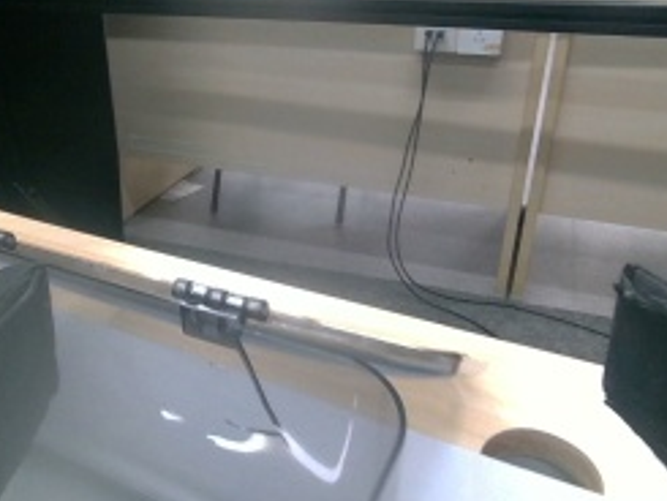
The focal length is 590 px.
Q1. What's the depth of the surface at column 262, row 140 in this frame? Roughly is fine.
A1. 150 cm

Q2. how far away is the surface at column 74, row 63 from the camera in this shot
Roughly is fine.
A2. 117 cm

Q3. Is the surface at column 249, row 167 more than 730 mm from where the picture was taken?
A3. yes

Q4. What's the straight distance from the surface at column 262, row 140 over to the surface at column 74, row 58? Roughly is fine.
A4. 50 cm

